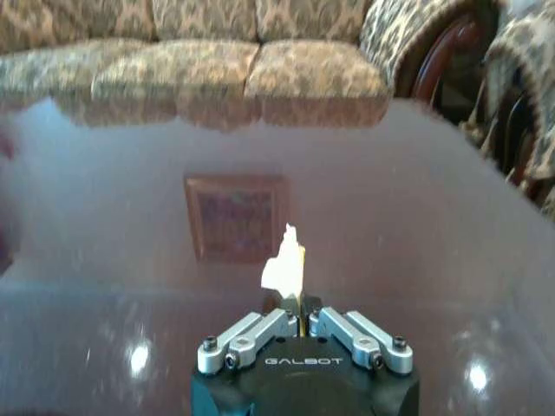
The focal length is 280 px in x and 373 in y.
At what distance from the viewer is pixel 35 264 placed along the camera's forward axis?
0.309 metres

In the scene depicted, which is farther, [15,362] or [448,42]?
[448,42]

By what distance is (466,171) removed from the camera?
1.477 feet

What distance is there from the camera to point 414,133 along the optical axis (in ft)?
1.802

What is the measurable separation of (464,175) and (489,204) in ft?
0.204

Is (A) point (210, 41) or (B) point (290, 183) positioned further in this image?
(A) point (210, 41)

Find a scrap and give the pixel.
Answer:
(284,266)

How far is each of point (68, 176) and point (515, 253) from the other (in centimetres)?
62.4

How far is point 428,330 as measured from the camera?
0.253 meters

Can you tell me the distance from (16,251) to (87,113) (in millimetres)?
399

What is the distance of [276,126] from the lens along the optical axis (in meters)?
0.582

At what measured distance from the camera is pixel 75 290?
0.284 metres

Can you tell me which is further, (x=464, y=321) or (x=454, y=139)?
(x=454, y=139)

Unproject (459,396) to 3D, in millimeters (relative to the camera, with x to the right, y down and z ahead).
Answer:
(137, 105, 214)

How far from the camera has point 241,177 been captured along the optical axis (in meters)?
0.439

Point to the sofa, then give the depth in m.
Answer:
(218,60), 1.094 m

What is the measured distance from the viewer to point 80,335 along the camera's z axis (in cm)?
24.9

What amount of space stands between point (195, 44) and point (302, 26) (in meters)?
0.535

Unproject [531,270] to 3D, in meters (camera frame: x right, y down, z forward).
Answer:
(0.274, 0.048, 0.304)
